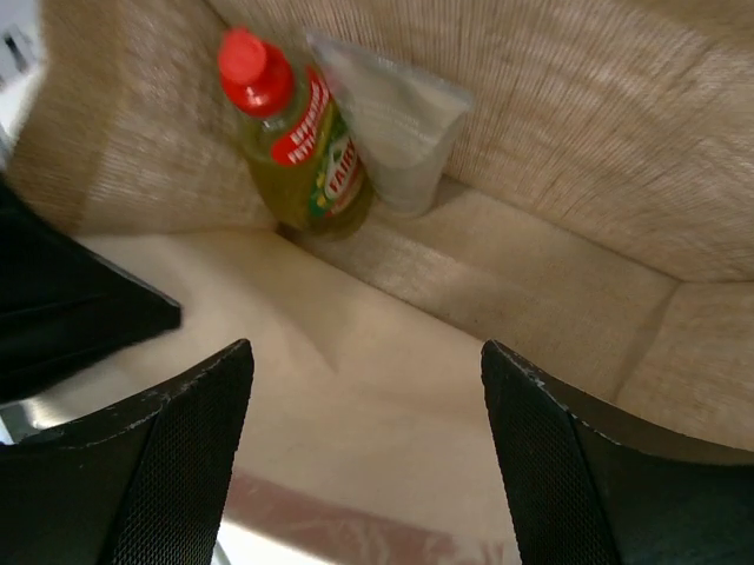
Find the white tube and give the pixel. x=395, y=124
Can you see the red cap? Reply YES or NO. YES
